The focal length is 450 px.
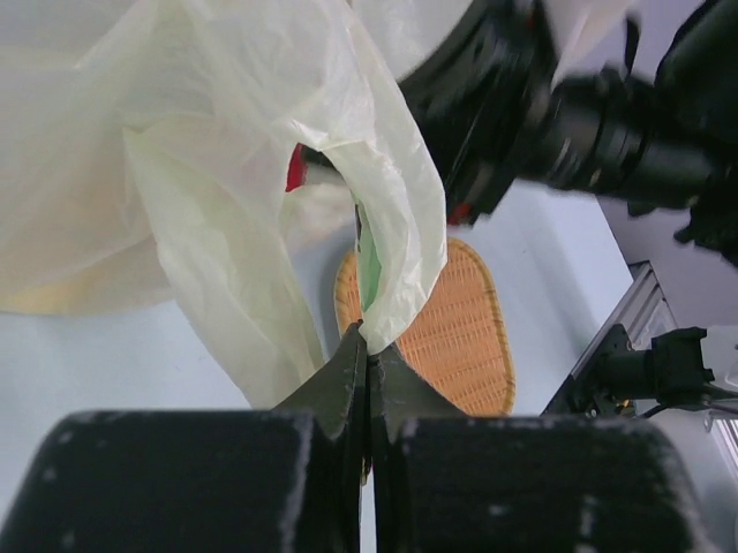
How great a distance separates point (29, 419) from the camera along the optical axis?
23.6 centimetres

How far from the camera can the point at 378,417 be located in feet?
0.245

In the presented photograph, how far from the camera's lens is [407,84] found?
7.92 inches

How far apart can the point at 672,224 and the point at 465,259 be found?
0.517 metres

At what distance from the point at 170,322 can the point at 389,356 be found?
22.4 centimetres

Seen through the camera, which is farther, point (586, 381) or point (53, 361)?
point (586, 381)

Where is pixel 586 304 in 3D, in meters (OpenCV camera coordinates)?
(0.306, 0.046, 0.634)

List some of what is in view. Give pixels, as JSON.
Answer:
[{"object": "plastic bag", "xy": [219, 161]}]

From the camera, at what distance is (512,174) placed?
0.207 m

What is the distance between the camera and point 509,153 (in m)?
0.196

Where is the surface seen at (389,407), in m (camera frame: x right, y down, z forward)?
(0.003, 0.024, 0.081)

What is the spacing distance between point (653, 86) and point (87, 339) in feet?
1.066

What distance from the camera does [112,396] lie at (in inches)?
10.30

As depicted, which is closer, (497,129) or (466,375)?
(497,129)

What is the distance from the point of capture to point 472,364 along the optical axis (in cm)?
44.2

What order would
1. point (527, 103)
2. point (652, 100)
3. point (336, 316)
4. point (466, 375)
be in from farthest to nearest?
point (466, 375)
point (336, 316)
point (652, 100)
point (527, 103)

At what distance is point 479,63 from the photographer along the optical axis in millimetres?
177

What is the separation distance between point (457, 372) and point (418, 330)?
2.37 inches
